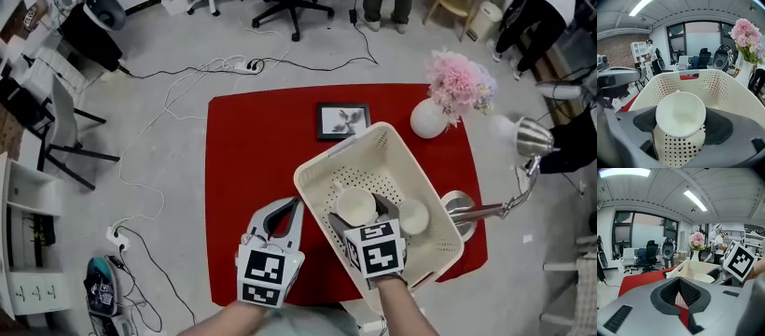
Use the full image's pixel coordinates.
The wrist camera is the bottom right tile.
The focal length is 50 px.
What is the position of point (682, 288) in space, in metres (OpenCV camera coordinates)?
(0.004, 0.075, 0.090)

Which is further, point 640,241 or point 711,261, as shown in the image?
point 711,261

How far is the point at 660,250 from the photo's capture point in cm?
249.5

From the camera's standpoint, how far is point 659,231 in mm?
2472

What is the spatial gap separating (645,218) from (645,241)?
121.4 centimetres

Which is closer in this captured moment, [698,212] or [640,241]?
[640,241]

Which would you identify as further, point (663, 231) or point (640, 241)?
point (663, 231)

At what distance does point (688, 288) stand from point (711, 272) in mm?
170

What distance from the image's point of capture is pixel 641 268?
1.61m

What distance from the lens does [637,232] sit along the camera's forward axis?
173.6 cm

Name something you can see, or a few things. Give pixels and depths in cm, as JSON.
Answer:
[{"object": "basket", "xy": [691, 268], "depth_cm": 35.0}]

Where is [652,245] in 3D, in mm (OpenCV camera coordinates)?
(-1004, -252, 1577)

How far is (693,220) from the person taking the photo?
3254 mm

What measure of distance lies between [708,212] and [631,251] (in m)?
4.04

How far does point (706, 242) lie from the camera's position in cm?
667.4

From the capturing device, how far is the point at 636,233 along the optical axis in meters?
1.70

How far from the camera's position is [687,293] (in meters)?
0.08

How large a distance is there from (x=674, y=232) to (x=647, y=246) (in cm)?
200.0
